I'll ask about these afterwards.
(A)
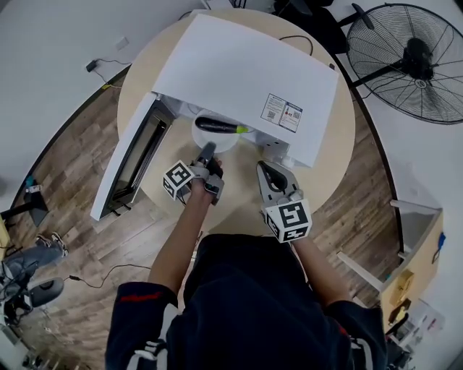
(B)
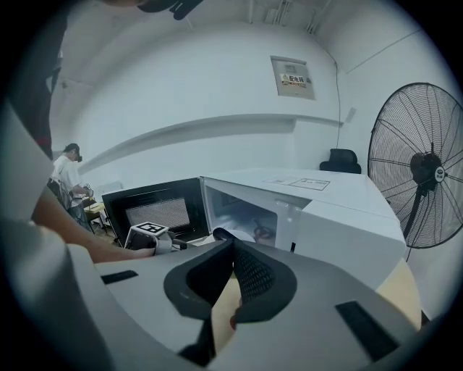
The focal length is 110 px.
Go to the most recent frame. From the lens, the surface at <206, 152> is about 114.1 centimeters away.
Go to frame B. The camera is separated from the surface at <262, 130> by 106.5 centimeters.
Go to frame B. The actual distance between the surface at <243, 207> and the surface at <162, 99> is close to 136.1 centimeters.
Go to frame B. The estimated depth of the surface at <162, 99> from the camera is 86.3 centimeters.
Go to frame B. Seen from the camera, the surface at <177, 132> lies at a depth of 108.5 centimeters.
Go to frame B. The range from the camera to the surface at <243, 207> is 50.3 centimeters.
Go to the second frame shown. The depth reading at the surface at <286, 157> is 112.7 centimeters.
